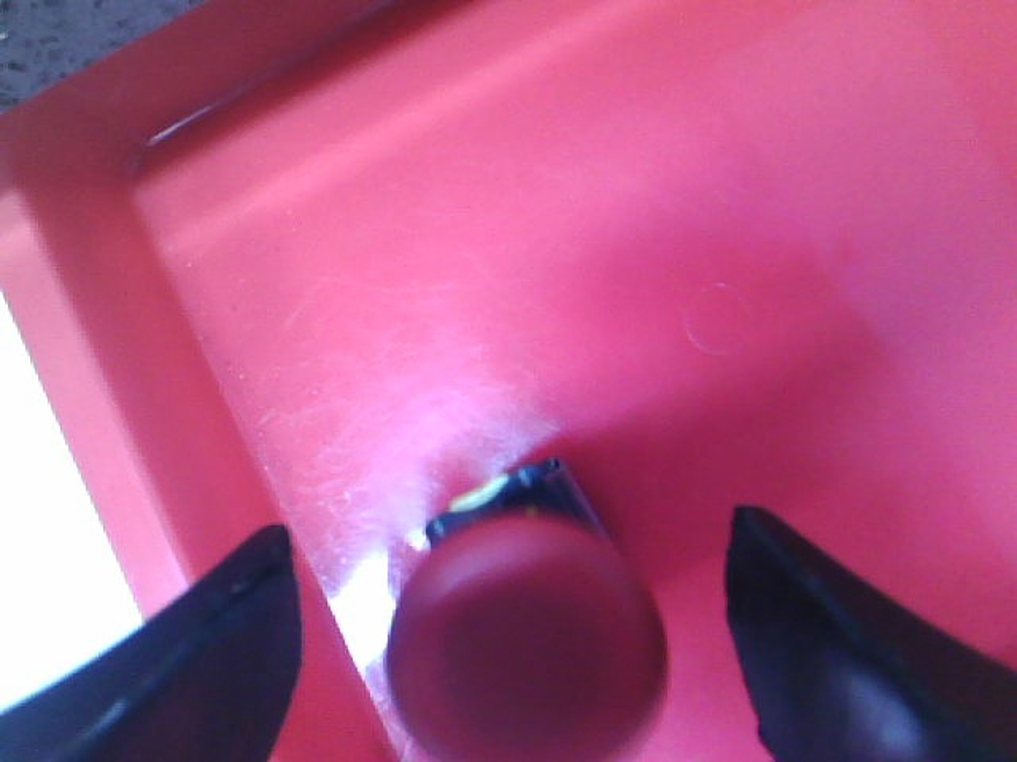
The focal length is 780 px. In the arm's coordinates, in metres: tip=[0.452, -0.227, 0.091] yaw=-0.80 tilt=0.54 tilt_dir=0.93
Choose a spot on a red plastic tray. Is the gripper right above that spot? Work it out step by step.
Red plastic tray: pixel (344, 261)
Spot straight below the gripper: (523, 577)
Offset right in the picture: about -0.047 m
Offset up in the picture: about 0.069 m
Picture right, in the arm's axes = (cos(yaw), sin(yaw)) = (cos(-0.80), sin(-0.80)) = (0.697, -0.717)
Picture up, in the arm's axes = (-sin(yaw), cos(yaw)) = (0.717, 0.697)
Move = offset right * picture right + offset up * picture up = -0.047 * (0.697, -0.717) + 0.069 * (0.717, 0.697) = (0.017, 0.082) m
Target = tip + move = (0.452, -0.227) + (0.017, 0.082) = (0.469, -0.145) m
Length of the move = sqrt(0.017^2 + 0.082^2) = 0.084 m
Lined up (within 0.02 m)? 0.084 >= 0.02, so no
